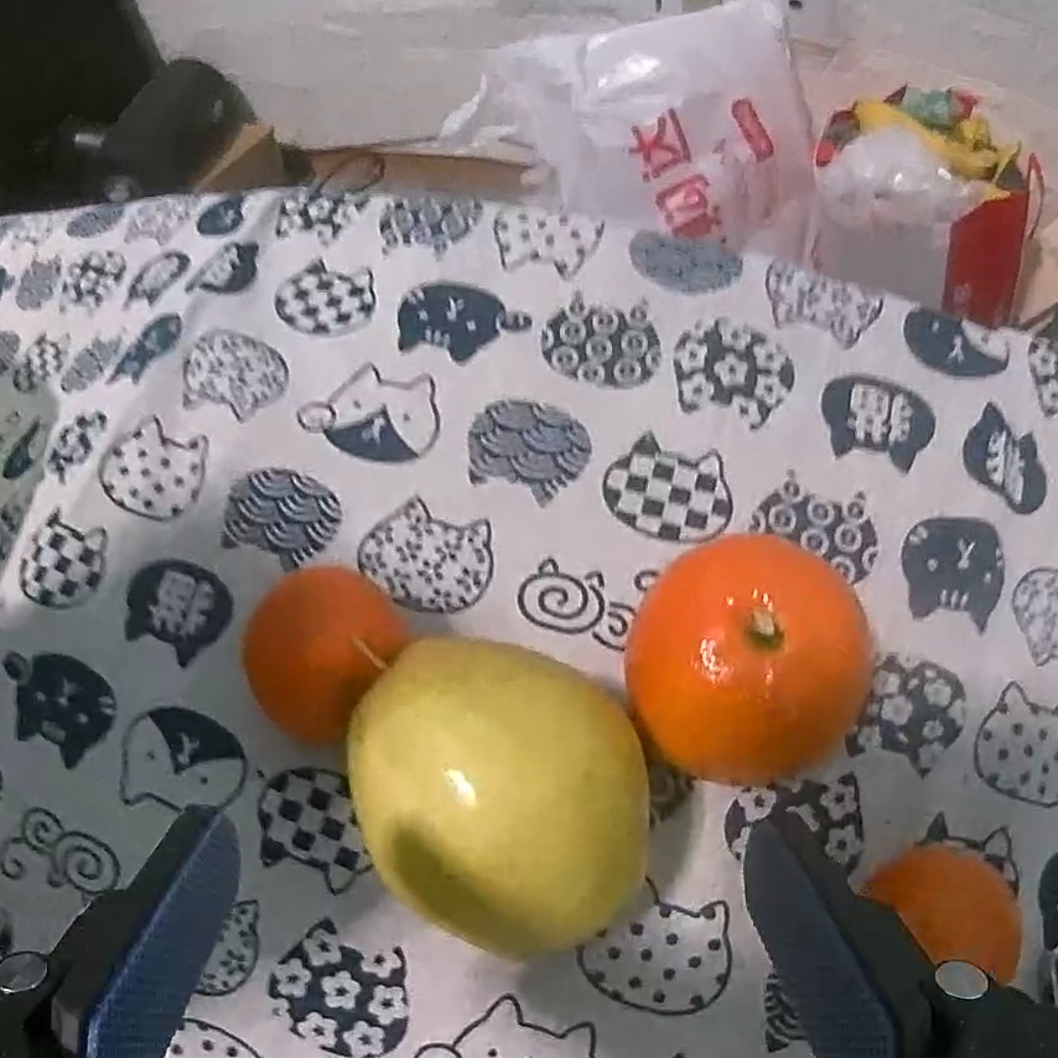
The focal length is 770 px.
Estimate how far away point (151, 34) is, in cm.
72.0
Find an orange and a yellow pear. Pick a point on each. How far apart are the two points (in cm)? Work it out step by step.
Orange: pixel (751, 641), depth ≈ 16.6 cm
Yellow pear: pixel (496, 774), depth ≈ 15.5 cm
Difference in the image plane ≈ 6.4 cm
Depth difference = 16.6 - 15.5 = 1.1 cm
Total distance = sqrt(difference in the image plane^2 + depth difference^2) = sqrt(6.4^2 + 1.1^2) = 6.5 cm
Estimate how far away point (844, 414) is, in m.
0.227
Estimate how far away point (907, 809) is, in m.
0.194
